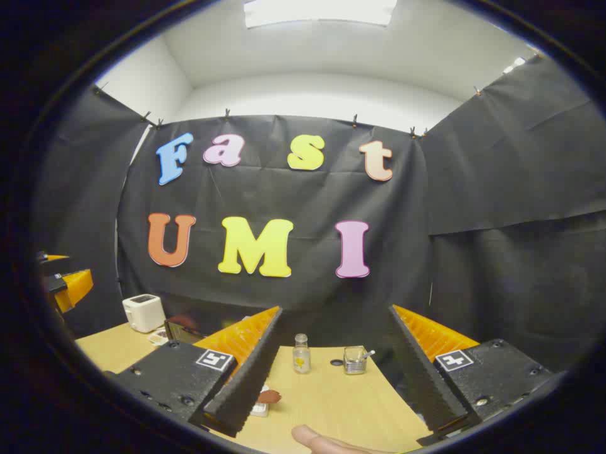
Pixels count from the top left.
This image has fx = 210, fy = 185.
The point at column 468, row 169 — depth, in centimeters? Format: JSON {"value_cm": 64.3}
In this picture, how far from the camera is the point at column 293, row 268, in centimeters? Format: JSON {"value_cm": 91.5}
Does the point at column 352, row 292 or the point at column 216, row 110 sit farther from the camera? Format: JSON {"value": "point at column 216, row 110"}
